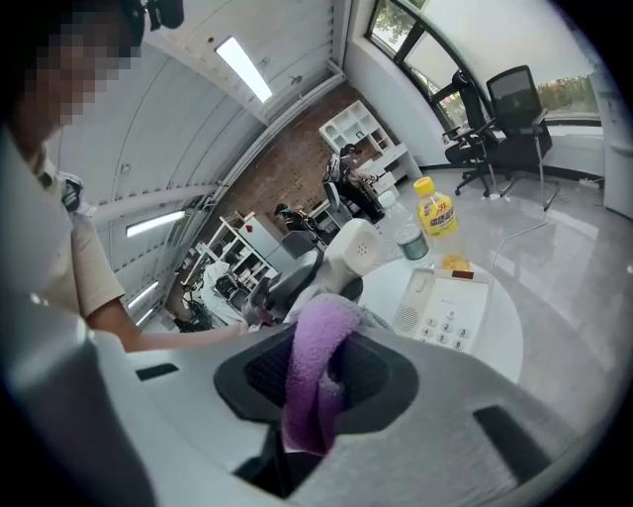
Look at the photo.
Query: Could you estimate how far the spot at pixel (329,335) is from the camera (m)?
Result: 0.08 m
Query: How far does the camera sit from the spot at pixel (228,226) (m)?
Result: 2.93 m
Query: At what distance from the camera does the spot at pixel (447,184) appear (m)?
Result: 1.61 m
Query: distance camera the spot at pixel (263,203)
[m]
Result: 3.38 m
Query: So how far away from us is the spot at pixel (448,190) in this picture (m)?
Result: 1.52 m
Query: What's the camera's distance to the spot at pixel (431,154) (m)?
Result: 2.01 m
Query: How far away does the spot at pixel (207,175) sit from the point where this was shot (m)?
Result: 2.64 m
Query: Taking depth into account, what's the distance between the spot at pixel (431,154) and the spot at pixel (207,175) (m)?
Result: 4.52 m
